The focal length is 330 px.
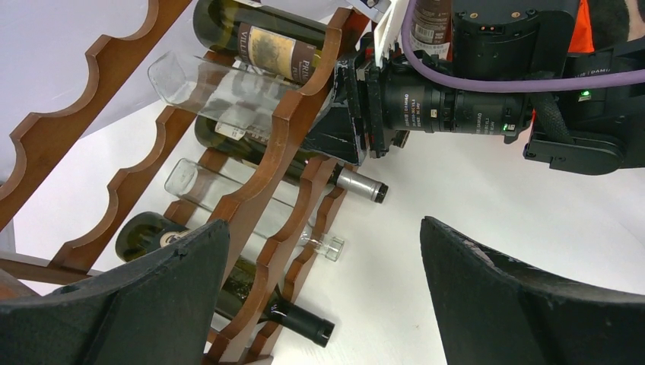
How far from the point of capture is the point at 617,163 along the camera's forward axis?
208 mm

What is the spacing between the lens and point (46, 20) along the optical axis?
456mm

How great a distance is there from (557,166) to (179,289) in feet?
0.82

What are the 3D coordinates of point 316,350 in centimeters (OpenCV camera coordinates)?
(-1.5, 21.1, 41.3)

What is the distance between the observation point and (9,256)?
0.29 m

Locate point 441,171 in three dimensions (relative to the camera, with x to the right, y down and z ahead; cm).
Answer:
(16.9, -1.8, 48.9)

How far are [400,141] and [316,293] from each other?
0.797ft

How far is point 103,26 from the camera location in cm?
49.6

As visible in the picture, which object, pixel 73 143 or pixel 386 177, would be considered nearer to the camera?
pixel 73 143

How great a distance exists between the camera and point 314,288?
1.455 feet

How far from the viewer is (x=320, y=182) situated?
359mm

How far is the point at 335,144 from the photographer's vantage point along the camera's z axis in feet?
1.04

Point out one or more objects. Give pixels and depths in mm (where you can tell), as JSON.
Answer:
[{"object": "clear wine bottle", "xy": [220, 88]}, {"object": "wine rack", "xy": [281, 144], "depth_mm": 251}]

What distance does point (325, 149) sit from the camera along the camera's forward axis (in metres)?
0.33

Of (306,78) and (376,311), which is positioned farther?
(376,311)

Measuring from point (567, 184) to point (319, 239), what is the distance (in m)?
0.35

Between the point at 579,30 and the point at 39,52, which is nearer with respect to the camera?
the point at 579,30

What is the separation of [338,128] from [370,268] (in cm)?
22.4
